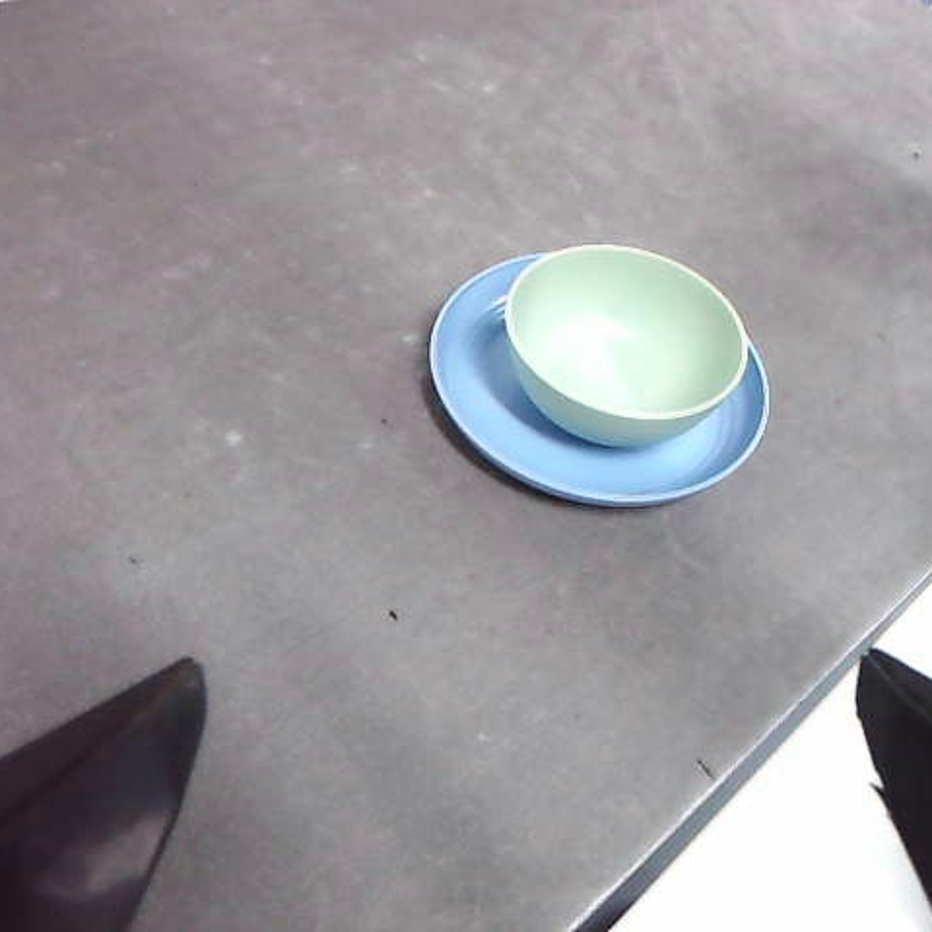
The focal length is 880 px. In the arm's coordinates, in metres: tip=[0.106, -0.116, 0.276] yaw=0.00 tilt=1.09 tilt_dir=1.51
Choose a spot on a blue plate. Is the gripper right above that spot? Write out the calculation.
Blue plate: pixel (484, 397)
Where the gripper would land: below the picture
Offset right in the picture: about -0.002 m
Offset up in the picture: about 0.308 m
Picture right, in the arm's axes = (cos(yaw), sin(yaw)) = (cos(0.00), sin(0.00)) = (1.000, 0.000)
Picture up, in the arm's axes = (-sin(yaw), cos(yaw)) = (0.000, 1.000)
Move = offset right * picture right + offset up * picture up = -0.002 * (1.000, 0.000) + 0.308 * (0.000, 1.000) = (-0.002, 0.308) m
New position = tip + move = (0.106, -0.116) + (-0.002, 0.308) = (0.104, 0.192) m
Distance to move = sqrt((-0.002)^2 + 0.308^2) = 0.308 m
Lined up (within 0.02 m)? 0.308 >= 0.02, so no
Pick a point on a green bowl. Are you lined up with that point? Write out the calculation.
Green bowl: pixel (630, 348)
Where the gripper would land: below the picture
Offset right in the picture: about 0.086 m
Offset up in the picture: about 0.358 m
Picture right, in the arm's axes = (cos(yaw), sin(yaw)) = (cos(0.00), sin(0.00)) = (1.000, 0.000)
Picture up, in the arm's axes = (-sin(yaw), cos(yaw)) = (0.000, 1.000)
Move = offset right * picture right + offset up * picture up = 0.086 * (1.000, 0.000) + 0.358 * (0.000, 1.000) = (0.086, 0.358) m
New position = tip + move = (0.106, -0.116) + (0.086, 0.358) = (0.192, 0.242) m
Distance to move = sqrt(0.086^2 + 0.358^2) = 0.368 m
Lined up (within 0.02 m)? 0.368 >= 0.02, so no
